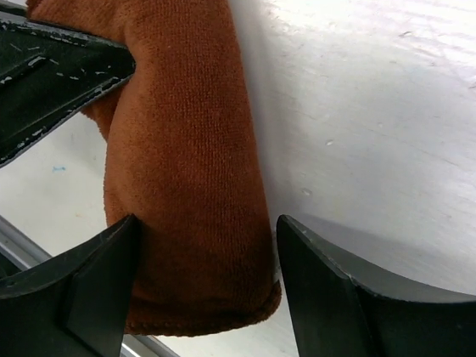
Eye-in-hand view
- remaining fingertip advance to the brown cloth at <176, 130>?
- ~1.9 cm
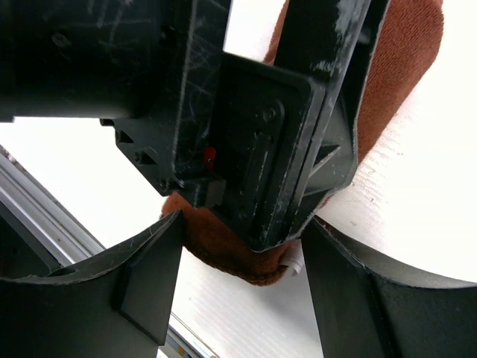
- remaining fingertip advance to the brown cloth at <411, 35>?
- ~5.1 cm
